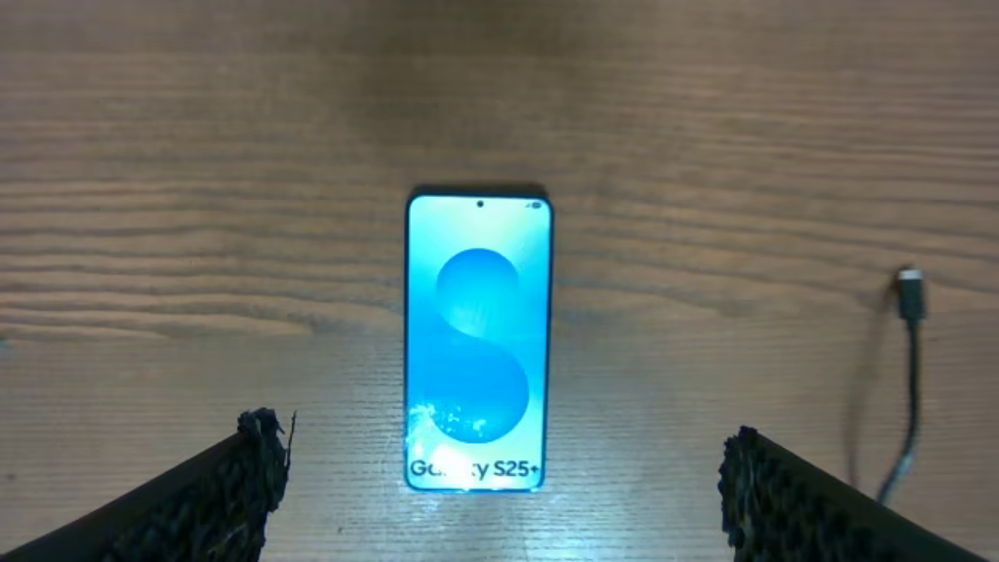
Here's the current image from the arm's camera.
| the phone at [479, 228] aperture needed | 0.073 m. |
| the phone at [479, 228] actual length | 0.160 m. |
